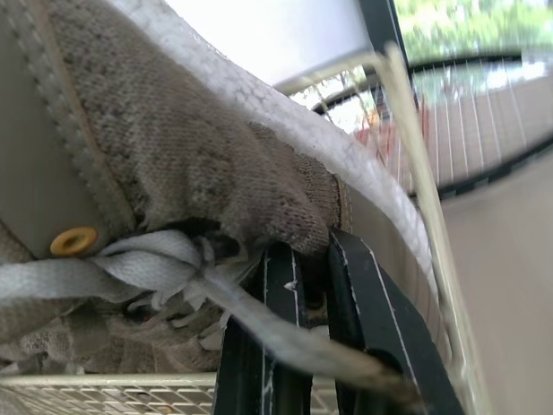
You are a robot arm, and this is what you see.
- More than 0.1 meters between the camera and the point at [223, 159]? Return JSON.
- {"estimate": false}
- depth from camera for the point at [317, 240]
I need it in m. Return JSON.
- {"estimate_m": 0.08}
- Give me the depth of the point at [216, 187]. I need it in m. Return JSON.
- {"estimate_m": 0.07}
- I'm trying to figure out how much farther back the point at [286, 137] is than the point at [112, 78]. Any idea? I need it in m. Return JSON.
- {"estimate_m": 0.04}
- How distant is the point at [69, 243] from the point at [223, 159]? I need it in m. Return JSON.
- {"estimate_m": 0.03}
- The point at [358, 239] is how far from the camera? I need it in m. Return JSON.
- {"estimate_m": 0.08}
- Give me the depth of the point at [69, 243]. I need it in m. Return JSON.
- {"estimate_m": 0.06}
